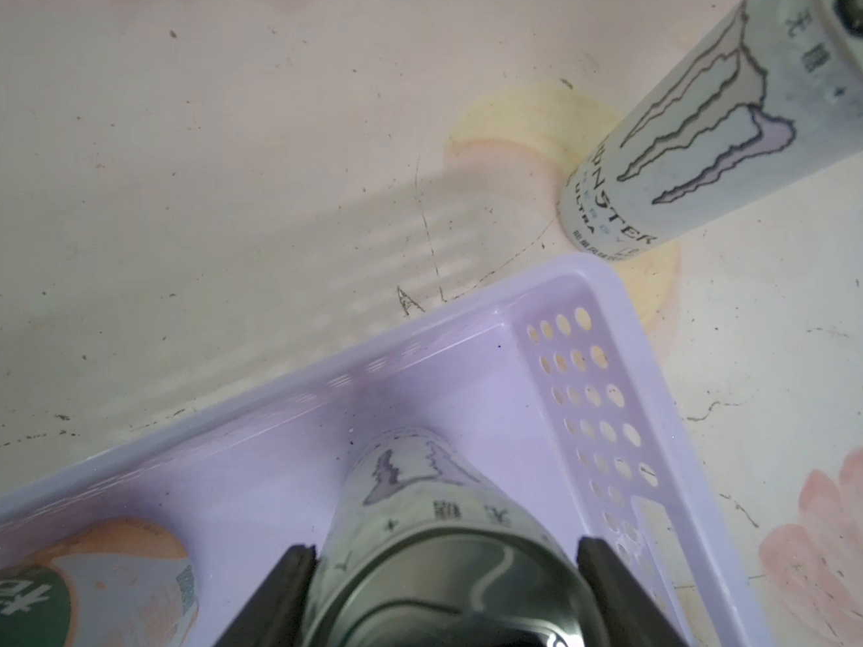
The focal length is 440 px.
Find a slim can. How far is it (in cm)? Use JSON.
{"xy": [846, 45], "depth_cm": 10.8}
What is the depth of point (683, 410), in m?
0.248
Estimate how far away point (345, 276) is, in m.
0.224
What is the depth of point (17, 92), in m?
0.208
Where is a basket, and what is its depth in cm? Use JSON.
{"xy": [528, 372], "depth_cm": 23.0}
